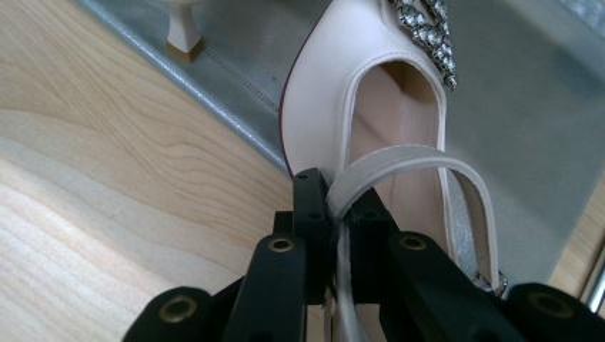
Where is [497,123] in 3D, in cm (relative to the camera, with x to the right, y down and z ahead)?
(13.5, -3.3, 21.3)

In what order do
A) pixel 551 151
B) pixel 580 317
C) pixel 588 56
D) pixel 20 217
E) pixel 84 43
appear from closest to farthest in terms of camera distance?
pixel 580 317 → pixel 20 217 → pixel 84 43 → pixel 551 151 → pixel 588 56

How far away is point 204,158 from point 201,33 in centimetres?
7.6

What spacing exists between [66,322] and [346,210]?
153 millimetres

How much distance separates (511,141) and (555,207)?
5.3 cm

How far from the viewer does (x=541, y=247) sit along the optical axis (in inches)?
7.98

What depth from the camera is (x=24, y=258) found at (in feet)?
0.490

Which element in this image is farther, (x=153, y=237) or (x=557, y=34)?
(x=557, y=34)

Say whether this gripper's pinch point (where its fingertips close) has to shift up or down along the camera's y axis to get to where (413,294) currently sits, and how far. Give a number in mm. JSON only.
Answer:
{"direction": "down", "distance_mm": 17}

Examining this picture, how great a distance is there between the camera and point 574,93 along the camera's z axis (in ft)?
0.754

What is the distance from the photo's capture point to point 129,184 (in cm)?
16.4

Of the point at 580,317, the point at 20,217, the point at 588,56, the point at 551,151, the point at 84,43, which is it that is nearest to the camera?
the point at 580,317

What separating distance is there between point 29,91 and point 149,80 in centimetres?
5.9

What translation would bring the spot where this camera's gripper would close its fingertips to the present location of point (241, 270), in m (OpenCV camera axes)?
(-0.041, 0.047, 0.054)

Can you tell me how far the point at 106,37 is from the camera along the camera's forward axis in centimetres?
17.6

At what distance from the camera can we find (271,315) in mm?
51

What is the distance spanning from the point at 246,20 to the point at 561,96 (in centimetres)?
23.2

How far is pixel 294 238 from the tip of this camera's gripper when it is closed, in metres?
0.042

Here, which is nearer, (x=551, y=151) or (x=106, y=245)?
(x=106, y=245)

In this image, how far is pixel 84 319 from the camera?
149 millimetres

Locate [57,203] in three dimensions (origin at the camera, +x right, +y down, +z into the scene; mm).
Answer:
(-124, 16, 156)

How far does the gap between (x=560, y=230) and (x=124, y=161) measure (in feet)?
0.906

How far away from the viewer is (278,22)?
0.195m

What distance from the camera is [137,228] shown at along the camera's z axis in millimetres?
161

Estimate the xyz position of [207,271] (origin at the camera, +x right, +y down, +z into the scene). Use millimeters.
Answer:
(-50, 53, 163)

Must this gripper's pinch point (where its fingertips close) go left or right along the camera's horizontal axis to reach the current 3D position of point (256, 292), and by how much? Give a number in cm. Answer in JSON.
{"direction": "left", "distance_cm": 1.7}

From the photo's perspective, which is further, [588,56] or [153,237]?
[588,56]
